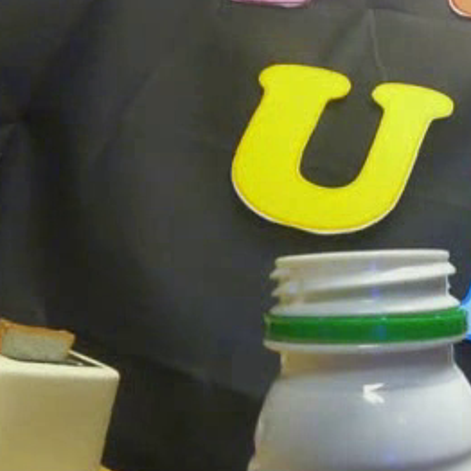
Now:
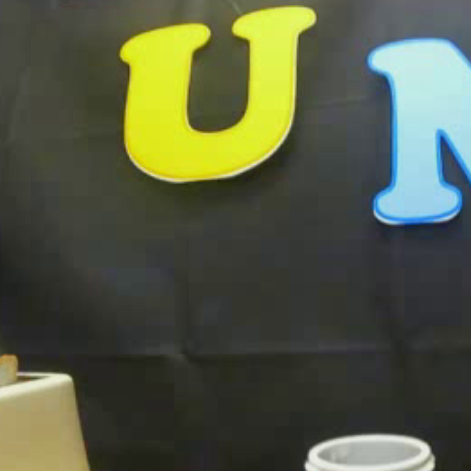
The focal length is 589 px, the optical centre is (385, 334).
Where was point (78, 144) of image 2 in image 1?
[188, 147]
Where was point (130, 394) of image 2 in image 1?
[152, 400]
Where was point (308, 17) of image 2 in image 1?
[446, 106]
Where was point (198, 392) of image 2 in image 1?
[211, 421]
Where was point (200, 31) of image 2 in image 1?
[341, 83]
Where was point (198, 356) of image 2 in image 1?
[225, 389]
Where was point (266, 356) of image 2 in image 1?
hidden
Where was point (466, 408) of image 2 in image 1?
out of view
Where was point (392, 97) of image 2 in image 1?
out of view
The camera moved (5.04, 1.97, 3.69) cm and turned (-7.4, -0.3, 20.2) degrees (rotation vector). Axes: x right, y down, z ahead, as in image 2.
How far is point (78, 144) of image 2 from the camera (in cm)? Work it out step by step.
Match in image 1: (188, 147)
Lens distortion: too large to triangulate
Estimated depth ~ 66.9 cm
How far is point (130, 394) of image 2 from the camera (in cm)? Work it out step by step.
Match in image 1: (152, 400)
Lens distortion: too large to triangulate
Estimated depth ~ 67.5 cm
